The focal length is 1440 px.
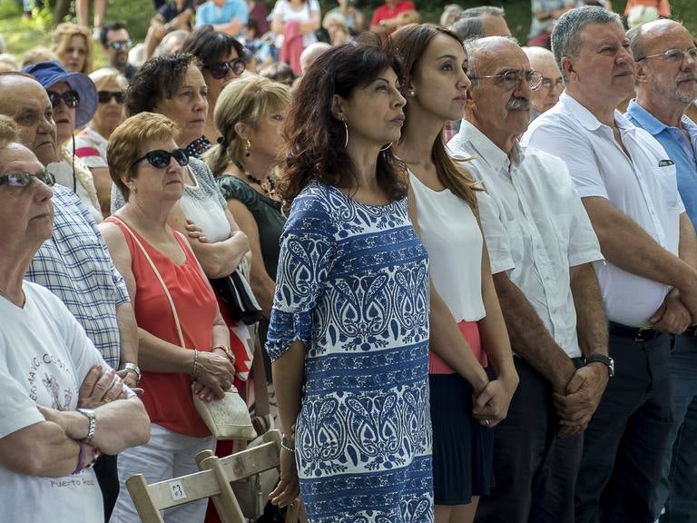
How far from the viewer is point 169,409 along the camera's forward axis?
505 centimetres

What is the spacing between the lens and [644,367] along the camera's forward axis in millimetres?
5061

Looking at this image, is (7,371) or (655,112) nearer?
(7,371)

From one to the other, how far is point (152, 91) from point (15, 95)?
0.98 metres

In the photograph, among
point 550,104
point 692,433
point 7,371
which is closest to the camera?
point 7,371

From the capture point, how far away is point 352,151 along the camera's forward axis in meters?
4.20

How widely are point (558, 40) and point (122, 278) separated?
1.86 metres

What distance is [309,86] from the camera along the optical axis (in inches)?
167

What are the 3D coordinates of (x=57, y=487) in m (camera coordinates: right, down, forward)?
(-0.73, 0.57, 3.72)

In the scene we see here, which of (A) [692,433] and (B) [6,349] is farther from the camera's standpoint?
(A) [692,433]

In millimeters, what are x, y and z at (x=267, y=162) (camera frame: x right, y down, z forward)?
(-329, -404, 5901)

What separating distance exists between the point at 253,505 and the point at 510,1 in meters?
17.0

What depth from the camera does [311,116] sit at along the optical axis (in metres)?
4.23

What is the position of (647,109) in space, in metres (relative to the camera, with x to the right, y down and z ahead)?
(1.17, -0.59, 5.57)

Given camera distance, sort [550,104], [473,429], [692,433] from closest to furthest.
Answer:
[473,429]
[692,433]
[550,104]

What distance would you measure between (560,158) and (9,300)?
2.16m

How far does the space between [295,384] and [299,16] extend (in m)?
12.3

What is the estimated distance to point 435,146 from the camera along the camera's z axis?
4527 millimetres

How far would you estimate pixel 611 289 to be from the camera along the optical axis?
5.08 meters

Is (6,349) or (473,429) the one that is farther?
(473,429)

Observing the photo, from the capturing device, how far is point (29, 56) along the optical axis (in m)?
8.74

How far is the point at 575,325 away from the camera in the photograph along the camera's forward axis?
4.84 metres

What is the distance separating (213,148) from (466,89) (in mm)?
1836
